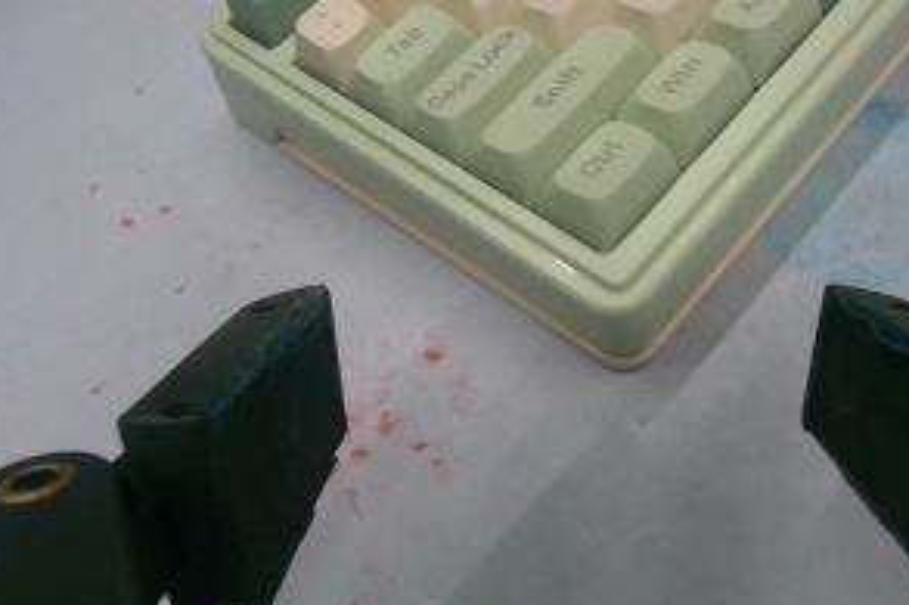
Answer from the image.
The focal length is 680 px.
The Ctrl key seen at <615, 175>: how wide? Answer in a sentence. Side to side, the width of the Ctrl key seen at <615, 175> is about 22 mm.
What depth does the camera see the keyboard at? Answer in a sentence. The keyboard is at a depth of 130 mm.
